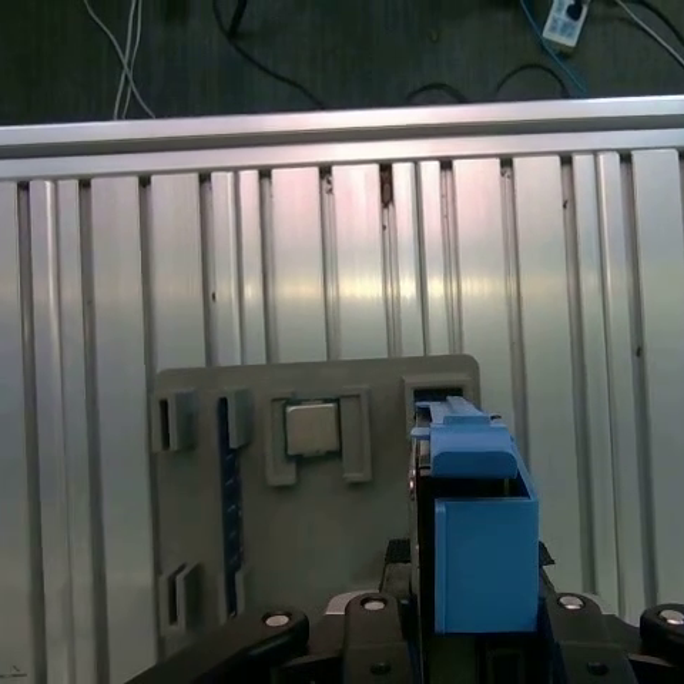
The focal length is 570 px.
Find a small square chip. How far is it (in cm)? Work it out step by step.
Pixel: (311, 426)
Edges: (285, 429), (338, 429)
Size in the image = 338 - 285 = 53 px
Real size ~ 3.2 cm
Depth = focal length * real size / size in the image = 570 * 3.2 / 53 = 34.4 cm
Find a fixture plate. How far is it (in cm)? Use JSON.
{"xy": [315, 557], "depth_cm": 35.8}
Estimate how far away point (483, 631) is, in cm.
11.2
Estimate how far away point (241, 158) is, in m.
0.373
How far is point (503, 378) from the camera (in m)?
0.371
